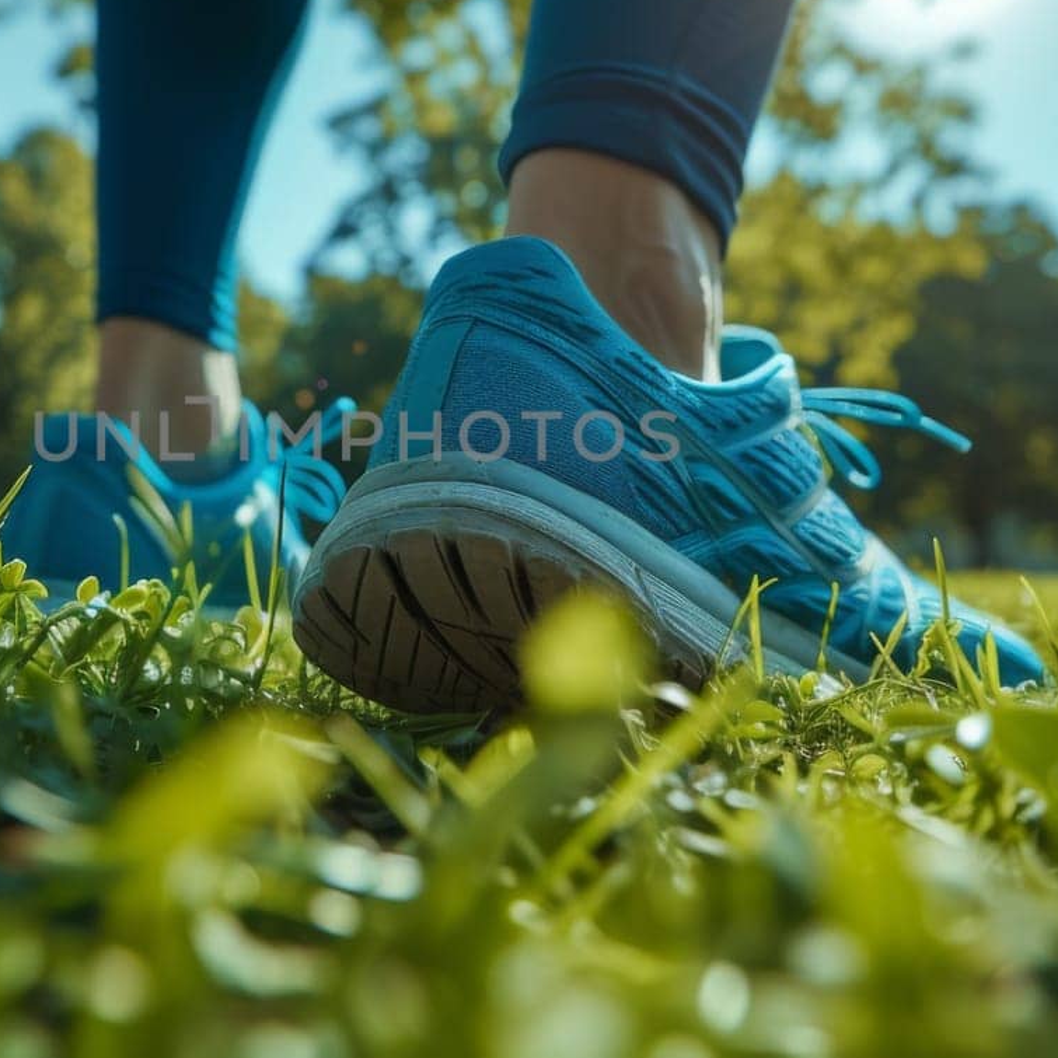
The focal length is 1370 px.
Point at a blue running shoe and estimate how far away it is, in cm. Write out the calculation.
Position in the image: (604, 500)
Opposite edges: (355, 488), (1034, 655)
Apparent size = √((1034 − 355)² + (655 − 488)²) = 699 px
Real size ≈ 22.0 cm
Distance from the camera = focal length × real size / apparent size = 1370 × 22.0 / 699 = 43.1 cm
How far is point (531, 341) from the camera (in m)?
0.433
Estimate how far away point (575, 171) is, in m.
0.483
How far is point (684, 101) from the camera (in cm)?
48.7
